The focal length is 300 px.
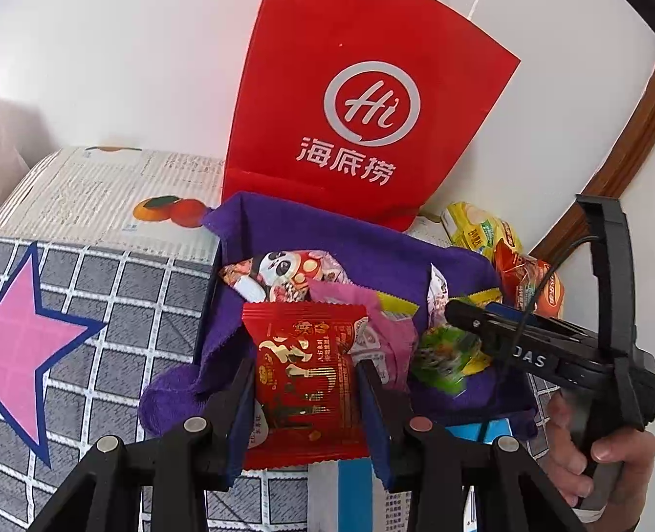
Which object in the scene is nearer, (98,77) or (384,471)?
(384,471)

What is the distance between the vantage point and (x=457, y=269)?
1.144ft

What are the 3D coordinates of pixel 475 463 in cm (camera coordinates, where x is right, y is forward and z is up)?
(4.2, 6.1, -5.2)

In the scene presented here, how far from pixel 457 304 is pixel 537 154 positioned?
16.01 inches

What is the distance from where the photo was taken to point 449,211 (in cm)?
43.7

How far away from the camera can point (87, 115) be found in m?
0.27

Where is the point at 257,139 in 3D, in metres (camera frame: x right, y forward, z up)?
(-0.061, 0.253, 0.116)

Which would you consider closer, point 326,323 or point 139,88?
point 326,323

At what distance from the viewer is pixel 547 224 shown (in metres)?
0.55

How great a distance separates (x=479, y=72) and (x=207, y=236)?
0.975ft

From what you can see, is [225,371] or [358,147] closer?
[225,371]

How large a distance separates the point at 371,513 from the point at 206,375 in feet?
0.39

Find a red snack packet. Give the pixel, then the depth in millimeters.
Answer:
(305, 377), 103 millimeters

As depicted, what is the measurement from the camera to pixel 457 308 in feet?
0.68

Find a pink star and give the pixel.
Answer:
[12,336]

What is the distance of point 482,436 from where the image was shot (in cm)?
16.7

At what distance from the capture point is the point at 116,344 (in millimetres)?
173

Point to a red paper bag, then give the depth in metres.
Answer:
(361,97), 0.224 metres

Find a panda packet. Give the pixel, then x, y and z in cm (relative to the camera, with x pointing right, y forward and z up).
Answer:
(282, 268), at (-3.2, 20.9, -0.2)

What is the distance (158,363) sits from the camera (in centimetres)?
17.8

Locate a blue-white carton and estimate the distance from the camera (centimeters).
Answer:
[345, 512], 11.4 centimeters

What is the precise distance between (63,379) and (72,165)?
0.28m
